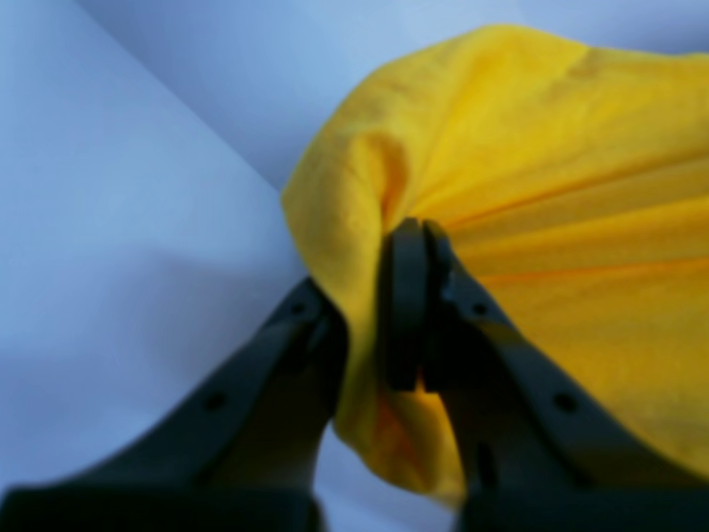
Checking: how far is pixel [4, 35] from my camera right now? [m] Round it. It's roughly 0.44 m from the lens.
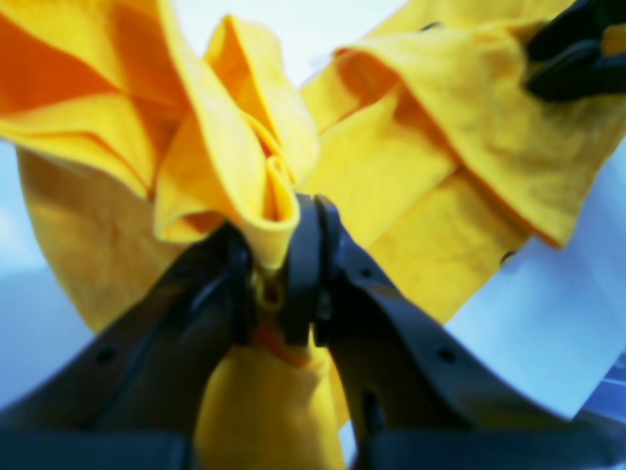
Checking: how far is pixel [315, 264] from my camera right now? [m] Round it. It's roughly 0.09 m from the lens.
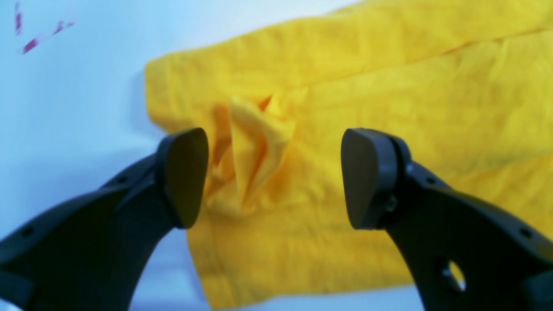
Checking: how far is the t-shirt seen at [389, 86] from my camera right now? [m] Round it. It's roughly 0.16 m from the lens.
